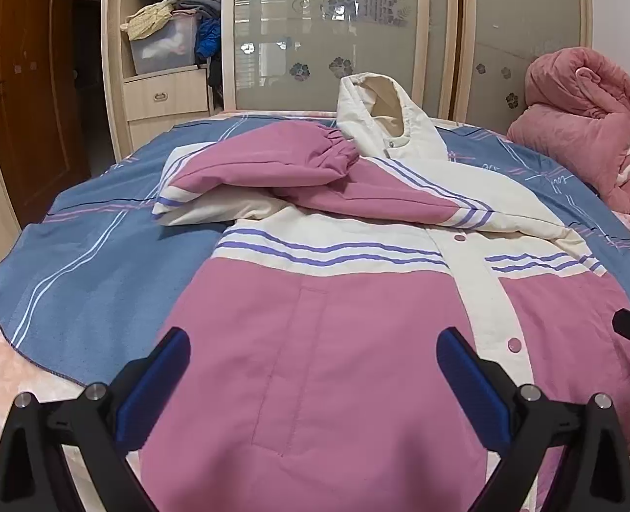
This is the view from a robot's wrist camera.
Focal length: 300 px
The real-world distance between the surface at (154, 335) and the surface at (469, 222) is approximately 37 cm.
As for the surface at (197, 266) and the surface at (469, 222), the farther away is the surface at (469, 222).
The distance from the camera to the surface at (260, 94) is 107 cm.
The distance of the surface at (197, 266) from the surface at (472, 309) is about 26 cm.
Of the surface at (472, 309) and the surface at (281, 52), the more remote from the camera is the surface at (281, 52).
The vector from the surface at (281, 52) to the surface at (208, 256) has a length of 104 cm.
